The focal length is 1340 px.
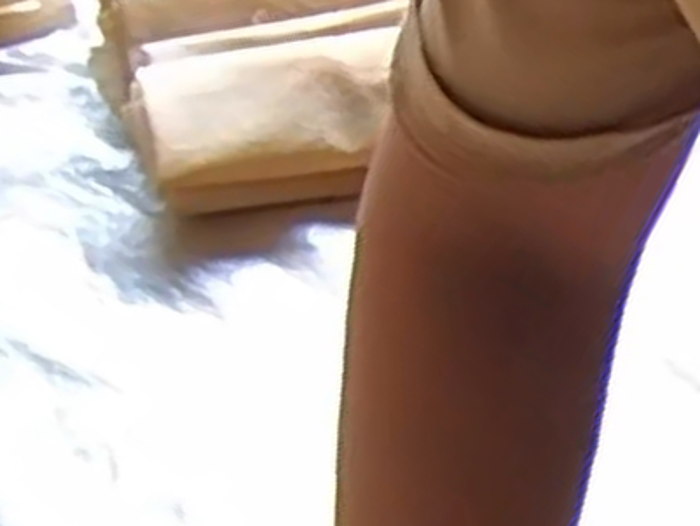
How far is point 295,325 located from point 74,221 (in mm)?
174

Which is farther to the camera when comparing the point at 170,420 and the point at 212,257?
the point at 212,257

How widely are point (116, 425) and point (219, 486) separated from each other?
0.074 m

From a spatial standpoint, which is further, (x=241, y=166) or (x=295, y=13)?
(x=295, y=13)

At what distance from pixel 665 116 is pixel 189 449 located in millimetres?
389

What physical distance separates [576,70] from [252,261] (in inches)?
18.44

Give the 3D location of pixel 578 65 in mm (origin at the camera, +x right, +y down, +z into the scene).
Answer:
(56, -49, 332)

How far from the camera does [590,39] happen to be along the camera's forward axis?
327 millimetres

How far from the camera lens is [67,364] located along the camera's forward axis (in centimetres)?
73.3

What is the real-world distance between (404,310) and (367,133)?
0.450 meters

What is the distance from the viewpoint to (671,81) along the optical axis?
1.100ft

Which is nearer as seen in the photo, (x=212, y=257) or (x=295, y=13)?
(x=212, y=257)

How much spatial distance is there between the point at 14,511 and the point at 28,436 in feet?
0.185

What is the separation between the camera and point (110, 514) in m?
0.641

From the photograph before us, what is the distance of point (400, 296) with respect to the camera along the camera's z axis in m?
0.388

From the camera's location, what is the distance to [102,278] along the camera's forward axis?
2.575ft

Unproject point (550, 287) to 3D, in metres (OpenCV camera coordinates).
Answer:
(0.056, 0.007, 0.380)

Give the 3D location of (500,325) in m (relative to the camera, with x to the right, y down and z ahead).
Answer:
(0.042, 0.017, 0.379)

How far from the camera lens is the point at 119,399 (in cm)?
71.6

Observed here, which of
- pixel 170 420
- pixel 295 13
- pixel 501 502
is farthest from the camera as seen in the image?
pixel 295 13

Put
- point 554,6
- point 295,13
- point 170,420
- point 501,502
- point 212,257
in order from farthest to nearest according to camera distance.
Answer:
1. point 295,13
2. point 212,257
3. point 170,420
4. point 501,502
5. point 554,6

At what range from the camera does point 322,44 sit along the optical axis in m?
0.864

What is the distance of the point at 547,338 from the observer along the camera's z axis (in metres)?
0.385
